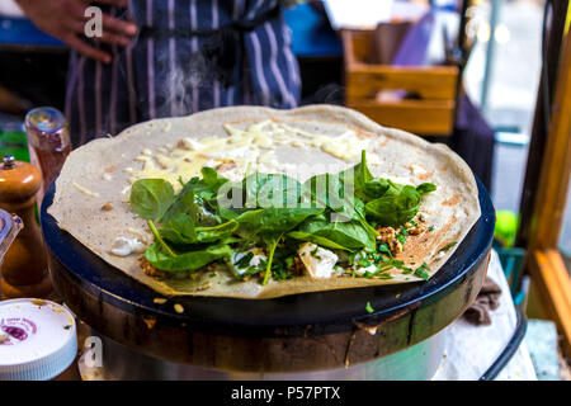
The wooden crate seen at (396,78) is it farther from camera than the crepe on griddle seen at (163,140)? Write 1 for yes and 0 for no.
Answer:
1
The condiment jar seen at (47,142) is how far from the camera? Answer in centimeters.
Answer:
Looks like 93 centimeters.
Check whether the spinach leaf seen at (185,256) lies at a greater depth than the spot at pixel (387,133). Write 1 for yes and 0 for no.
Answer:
0
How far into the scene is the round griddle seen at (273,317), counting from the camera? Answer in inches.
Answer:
About 28 inches from the camera.
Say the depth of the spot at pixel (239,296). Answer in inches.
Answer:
29 inches or so.
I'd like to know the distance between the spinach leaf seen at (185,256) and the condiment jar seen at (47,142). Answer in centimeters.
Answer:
Estimated: 28 centimeters.
